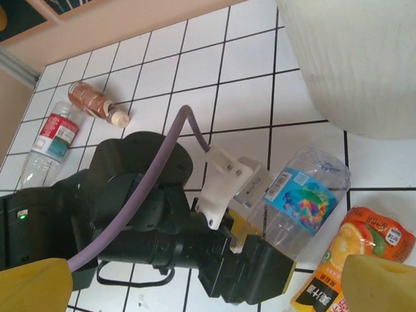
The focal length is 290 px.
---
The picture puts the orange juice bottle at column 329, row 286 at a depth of 27 cm.
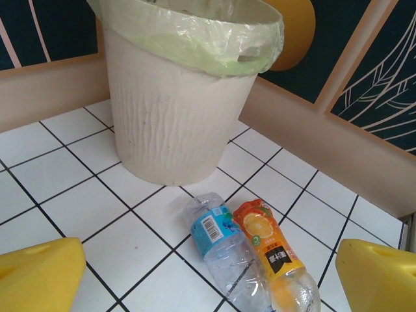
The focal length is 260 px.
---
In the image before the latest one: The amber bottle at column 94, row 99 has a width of 5 cm.
